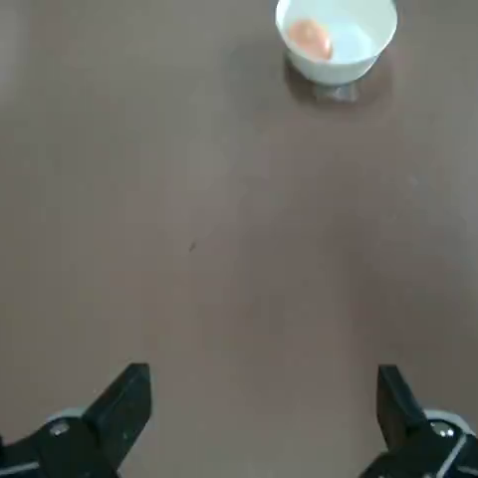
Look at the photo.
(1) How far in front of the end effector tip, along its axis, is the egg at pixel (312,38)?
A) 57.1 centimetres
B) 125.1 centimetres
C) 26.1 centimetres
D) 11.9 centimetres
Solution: C)
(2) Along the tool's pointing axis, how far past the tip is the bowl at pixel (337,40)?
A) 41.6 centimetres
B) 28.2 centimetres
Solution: B)
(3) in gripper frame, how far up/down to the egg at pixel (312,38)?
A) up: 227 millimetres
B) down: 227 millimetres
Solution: A)
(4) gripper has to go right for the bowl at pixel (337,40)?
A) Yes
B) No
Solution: A)
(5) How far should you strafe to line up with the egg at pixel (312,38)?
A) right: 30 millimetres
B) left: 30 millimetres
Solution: A)
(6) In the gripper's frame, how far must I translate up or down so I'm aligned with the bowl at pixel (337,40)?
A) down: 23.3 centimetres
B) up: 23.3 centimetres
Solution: B)
